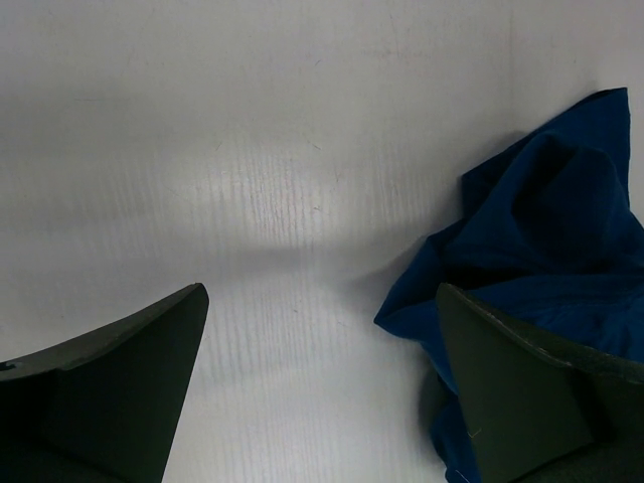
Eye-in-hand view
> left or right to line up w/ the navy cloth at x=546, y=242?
Right
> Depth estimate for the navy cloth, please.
21.4 cm
